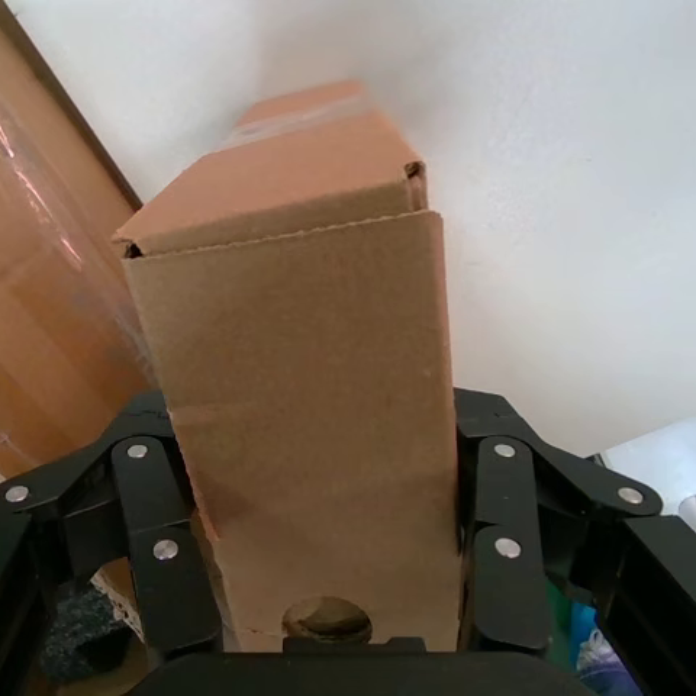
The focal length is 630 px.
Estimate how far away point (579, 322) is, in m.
0.373
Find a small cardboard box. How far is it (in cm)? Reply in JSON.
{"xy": [282, 247], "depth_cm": 10.0}
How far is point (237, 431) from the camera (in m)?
0.118
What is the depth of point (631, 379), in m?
0.394
